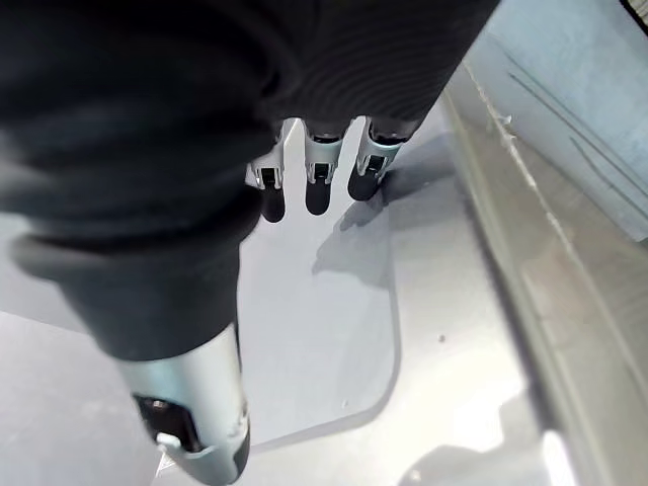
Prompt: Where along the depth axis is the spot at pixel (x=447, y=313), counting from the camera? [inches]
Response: About 5.0 inches from the camera.

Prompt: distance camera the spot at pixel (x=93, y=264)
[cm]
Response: It's 4.9 centimeters away.

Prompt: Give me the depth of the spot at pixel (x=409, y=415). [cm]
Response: It's roughly 12.4 centimeters from the lens.

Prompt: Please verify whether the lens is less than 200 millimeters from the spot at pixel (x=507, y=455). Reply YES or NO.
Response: YES

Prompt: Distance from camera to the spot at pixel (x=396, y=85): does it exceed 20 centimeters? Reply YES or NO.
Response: NO

